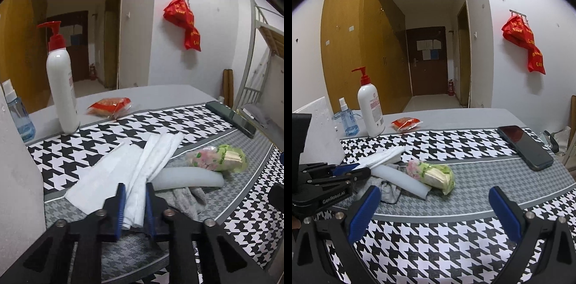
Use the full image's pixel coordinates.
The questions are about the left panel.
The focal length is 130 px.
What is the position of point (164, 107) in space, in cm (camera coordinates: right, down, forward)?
(5.5, -8.1, 31.1)

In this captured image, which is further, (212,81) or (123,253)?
(212,81)

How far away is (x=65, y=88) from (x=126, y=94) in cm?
21.0

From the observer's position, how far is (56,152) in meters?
0.180

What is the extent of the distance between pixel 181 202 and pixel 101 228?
3.16 inches

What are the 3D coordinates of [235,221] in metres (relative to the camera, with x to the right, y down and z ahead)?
(0.118, 0.095, 0.115)

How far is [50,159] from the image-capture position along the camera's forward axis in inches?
6.65

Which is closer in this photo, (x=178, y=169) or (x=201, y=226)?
(x=201, y=226)

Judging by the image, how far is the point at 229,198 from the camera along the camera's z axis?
0.141 meters

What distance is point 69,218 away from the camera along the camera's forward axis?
0.111 m

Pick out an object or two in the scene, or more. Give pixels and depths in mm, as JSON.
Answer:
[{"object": "folded white cloth", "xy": [151, 161], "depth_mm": 128}, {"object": "houndstooth mat", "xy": [155, 122], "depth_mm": 257}, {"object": "white foam tube", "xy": [188, 178], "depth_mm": 126}, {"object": "grey sock", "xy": [185, 200], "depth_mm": 116}]

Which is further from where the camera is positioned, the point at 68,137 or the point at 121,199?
the point at 68,137

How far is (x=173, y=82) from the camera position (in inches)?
53.70

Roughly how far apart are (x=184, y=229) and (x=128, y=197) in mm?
60

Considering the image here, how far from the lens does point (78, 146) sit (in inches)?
7.62

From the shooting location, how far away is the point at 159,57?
1100mm

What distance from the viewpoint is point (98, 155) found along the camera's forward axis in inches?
7.22

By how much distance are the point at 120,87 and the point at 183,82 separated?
92.2cm
